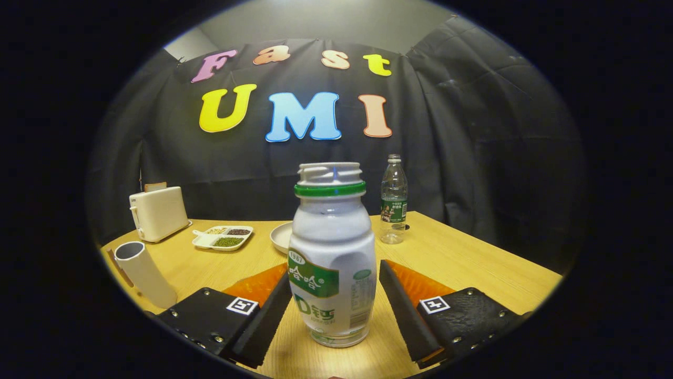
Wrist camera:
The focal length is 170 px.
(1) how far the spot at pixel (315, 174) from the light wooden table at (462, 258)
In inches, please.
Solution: 13.6in
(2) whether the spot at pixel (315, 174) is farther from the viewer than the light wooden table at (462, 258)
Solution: no
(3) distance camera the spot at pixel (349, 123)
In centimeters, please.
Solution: 78.3cm
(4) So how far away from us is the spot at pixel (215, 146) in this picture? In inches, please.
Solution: 26.6in
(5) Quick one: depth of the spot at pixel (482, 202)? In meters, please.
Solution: 0.631m
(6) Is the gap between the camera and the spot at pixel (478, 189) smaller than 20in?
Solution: no
